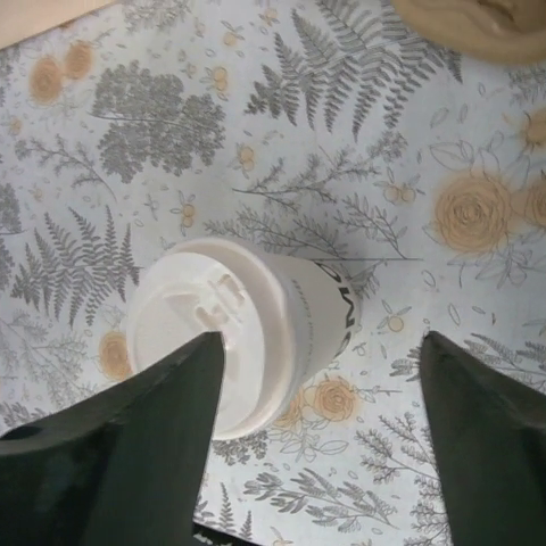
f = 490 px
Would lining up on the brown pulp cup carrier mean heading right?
Yes.

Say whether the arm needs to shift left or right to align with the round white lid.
Left.

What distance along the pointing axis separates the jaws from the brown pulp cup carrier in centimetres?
13.4 cm.

